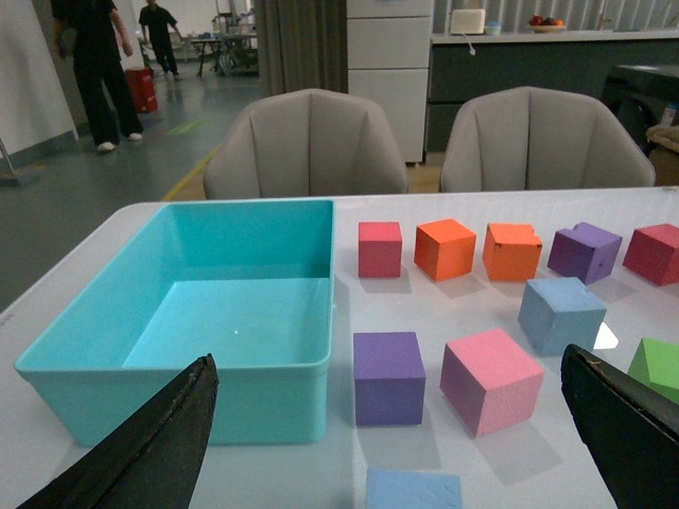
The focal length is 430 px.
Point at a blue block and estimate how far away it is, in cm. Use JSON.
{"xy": [562, 313], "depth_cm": 41.9}
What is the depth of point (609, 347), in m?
0.463
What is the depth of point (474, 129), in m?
1.031
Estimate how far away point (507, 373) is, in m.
0.348
